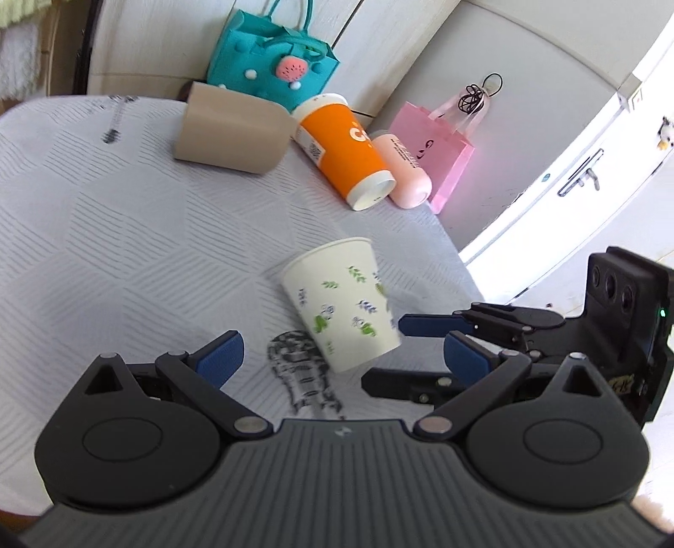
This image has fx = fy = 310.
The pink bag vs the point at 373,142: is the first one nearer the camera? no
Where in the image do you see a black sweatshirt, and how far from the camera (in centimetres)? This image doesn't seem to have a black sweatshirt in it.
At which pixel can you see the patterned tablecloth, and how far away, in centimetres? 126,219, 19.7 centimeters
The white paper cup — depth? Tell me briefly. The white paper cup sits about 19.9 centimeters away.
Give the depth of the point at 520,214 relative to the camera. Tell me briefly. Estimated at 82.4 centimeters.
